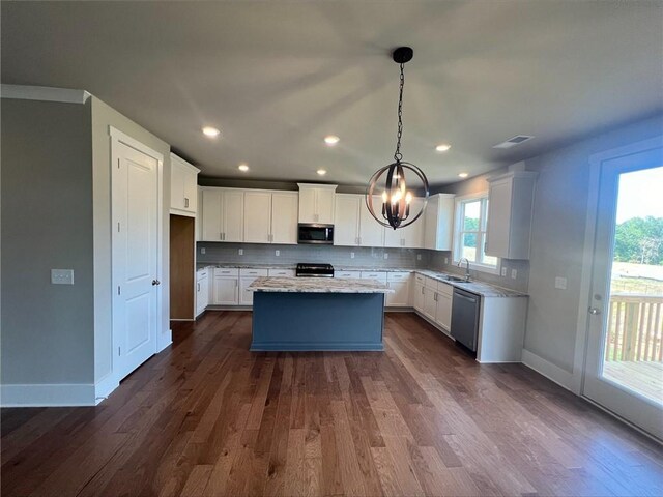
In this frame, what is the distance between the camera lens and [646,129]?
2.37 metres

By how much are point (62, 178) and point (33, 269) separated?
0.80 m

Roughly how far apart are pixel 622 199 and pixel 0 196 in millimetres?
5360

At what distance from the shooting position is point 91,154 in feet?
7.66

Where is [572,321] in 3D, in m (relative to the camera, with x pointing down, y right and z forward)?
(0.78, 2.57, 2.96)

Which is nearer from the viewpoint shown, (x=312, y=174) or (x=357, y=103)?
(x=357, y=103)

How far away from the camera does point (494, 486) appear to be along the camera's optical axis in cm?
173

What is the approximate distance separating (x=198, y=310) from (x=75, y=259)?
268 cm

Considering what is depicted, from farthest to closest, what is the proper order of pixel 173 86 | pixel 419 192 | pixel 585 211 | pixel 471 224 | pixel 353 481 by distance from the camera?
pixel 419 192 → pixel 471 224 → pixel 585 211 → pixel 173 86 → pixel 353 481

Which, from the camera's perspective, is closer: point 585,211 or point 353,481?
point 353,481

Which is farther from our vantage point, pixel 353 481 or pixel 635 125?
pixel 635 125

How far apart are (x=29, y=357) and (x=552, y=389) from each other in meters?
4.97

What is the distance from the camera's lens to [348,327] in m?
3.82

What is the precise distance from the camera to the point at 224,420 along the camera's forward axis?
7.41 ft

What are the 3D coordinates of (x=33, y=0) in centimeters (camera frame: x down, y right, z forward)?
(-121, -145, 135)

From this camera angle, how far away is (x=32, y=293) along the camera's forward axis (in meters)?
2.33

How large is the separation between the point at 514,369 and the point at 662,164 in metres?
2.49

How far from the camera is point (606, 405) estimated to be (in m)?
2.56

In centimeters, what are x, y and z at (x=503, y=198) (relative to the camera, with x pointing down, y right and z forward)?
(-66, 228, 367)

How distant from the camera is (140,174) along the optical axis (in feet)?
9.82

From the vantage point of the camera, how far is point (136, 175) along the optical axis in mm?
2922

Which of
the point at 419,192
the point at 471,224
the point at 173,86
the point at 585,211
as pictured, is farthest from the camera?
the point at 419,192

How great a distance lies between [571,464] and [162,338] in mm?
4210
